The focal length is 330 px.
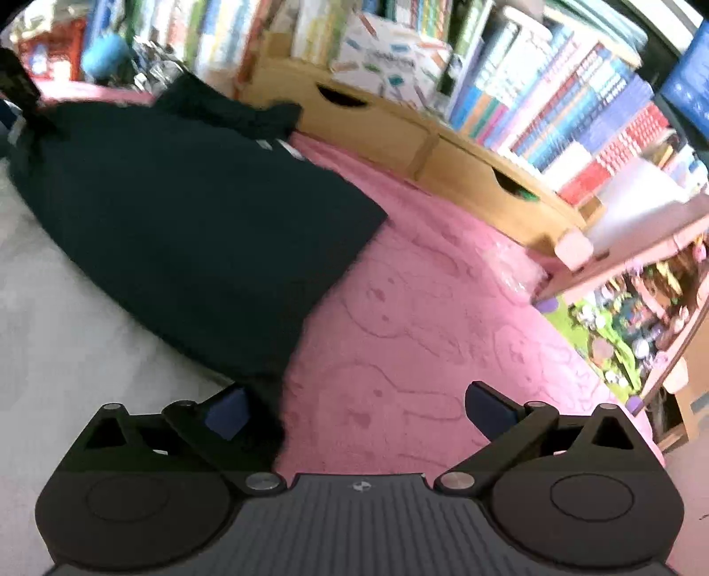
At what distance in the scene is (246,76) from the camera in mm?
330

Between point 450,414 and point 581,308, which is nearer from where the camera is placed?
point 450,414

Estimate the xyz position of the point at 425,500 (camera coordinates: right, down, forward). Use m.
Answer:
(0.011, 0.034, 0.050)

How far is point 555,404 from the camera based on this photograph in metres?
0.245

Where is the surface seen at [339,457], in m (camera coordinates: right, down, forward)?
(-0.012, 0.082, 0.166)

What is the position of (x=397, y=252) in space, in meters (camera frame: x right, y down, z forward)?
(0.032, -0.047, 0.291)

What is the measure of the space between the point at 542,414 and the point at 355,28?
386mm

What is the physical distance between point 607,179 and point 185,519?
0.515 meters

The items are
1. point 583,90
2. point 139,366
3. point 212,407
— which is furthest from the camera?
point 583,90

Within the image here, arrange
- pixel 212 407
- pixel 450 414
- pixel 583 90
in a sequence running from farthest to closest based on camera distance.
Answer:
pixel 583 90 → pixel 450 414 → pixel 212 407

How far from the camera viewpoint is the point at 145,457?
5.5 cm

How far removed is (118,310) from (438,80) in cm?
37.2

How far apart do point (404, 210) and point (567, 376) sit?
0.237 metres

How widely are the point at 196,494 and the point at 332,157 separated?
1.222ft

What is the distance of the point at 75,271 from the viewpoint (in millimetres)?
150

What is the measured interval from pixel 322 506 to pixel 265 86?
429 mm

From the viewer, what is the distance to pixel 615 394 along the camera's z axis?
269mm

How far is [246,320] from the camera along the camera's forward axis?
173 millimetres

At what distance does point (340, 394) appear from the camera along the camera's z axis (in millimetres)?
190

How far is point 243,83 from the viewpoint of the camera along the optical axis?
1.097ft

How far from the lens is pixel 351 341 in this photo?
217 millimetres

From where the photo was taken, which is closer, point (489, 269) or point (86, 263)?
point (86, 263)

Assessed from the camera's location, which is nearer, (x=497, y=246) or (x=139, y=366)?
(x=139, y=366)
